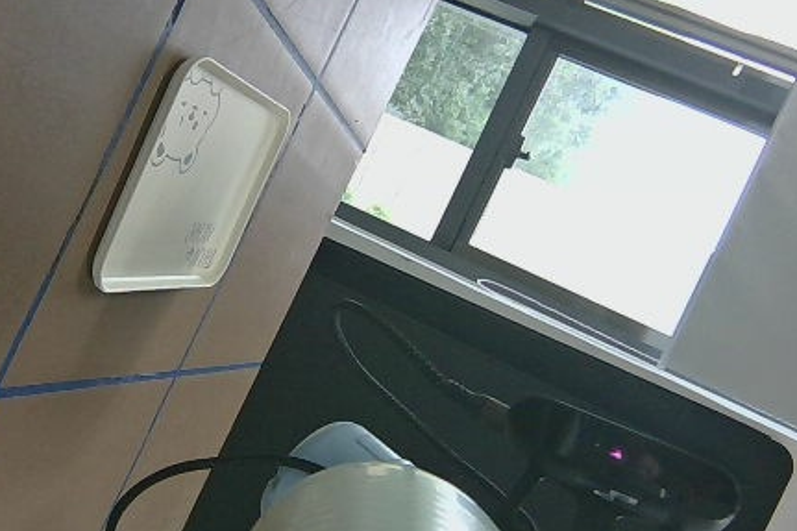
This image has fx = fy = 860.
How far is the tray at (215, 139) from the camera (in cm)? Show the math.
True size ≈ 22.4 cm
Edge pixels: (147, 290), (240, 80)
Size in pixels = √((240 − 147)² + (290 − 80)²) = 230 px
Distance = focal length × true size / size in pixels = 860 × 22.4 / 230 = 83.8 cm
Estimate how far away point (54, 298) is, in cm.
69.4
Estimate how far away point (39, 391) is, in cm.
74.2
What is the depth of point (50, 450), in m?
0.815
